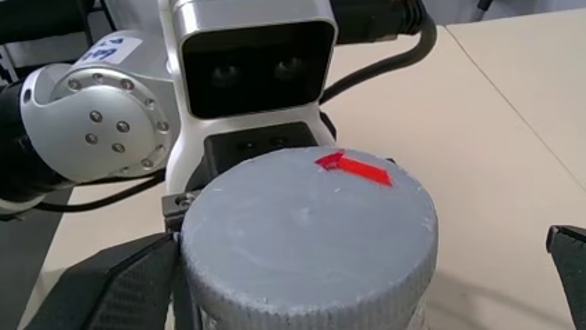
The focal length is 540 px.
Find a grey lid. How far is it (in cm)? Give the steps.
Location: (308, 256)
Endpoints: (182, 247), (436, 247)
Apparent size = 436 − 182 = 254 px
Physical size ≈ 4.4 cm
Depth = focal length × physical size ÷ apparent size = 540 × 4.4 ÷ 254 = 9.4 cm
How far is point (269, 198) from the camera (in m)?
0.10
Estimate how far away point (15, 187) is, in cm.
25.6
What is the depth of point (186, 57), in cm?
13.9
